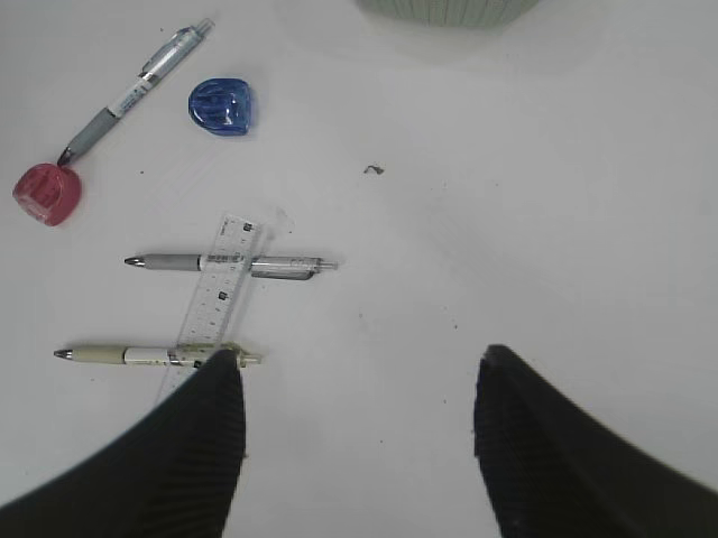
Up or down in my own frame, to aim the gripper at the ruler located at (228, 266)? In the gripper frame, the vertical direction toward the ruler located at (228, 266) is down.
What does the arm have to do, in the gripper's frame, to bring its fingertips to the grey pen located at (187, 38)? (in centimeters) You'd move 11 cm left, 5 cm up and 32 cm forward.
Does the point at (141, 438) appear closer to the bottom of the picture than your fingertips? Yep.
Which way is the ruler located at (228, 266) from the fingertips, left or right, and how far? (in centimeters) Close to 8 cm left.
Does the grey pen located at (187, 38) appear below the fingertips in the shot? Nope.
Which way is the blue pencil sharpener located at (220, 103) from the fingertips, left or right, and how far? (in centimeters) Close to 9 cm left.
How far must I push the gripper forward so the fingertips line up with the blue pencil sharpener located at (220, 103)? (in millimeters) It's 285 mm.
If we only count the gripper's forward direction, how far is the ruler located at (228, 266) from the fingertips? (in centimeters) Close to 24 cm.
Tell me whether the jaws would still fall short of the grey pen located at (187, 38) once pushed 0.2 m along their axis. yep
